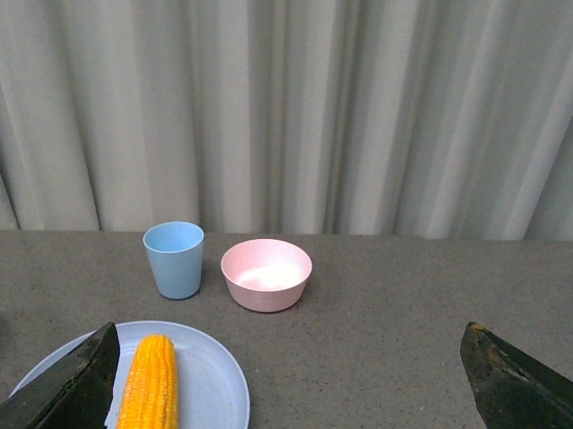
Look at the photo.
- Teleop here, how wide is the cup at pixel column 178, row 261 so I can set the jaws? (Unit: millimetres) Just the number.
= 65
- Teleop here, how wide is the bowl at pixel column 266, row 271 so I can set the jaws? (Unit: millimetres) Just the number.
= 113
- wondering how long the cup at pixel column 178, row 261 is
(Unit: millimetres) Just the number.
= 106
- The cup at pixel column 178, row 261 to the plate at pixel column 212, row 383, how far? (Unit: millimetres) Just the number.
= 159
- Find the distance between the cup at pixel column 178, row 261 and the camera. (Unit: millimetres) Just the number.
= 513
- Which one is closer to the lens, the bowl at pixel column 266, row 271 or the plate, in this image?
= plate
